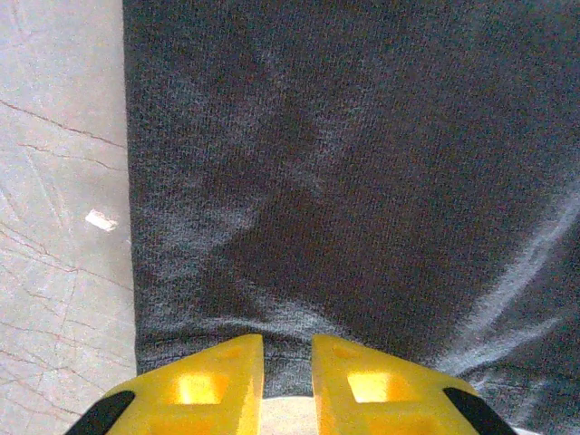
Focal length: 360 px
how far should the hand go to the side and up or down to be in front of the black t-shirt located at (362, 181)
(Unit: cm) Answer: right: 1.9 cm, up: 4.2 cm
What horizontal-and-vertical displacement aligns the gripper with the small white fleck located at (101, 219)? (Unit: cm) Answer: left: 4.9 cm, up: 3.1 cm
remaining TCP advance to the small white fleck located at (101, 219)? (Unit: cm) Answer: 1.6 cm
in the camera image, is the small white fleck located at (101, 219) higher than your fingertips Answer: yes
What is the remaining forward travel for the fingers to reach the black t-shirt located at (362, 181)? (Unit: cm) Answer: 1.6 cm
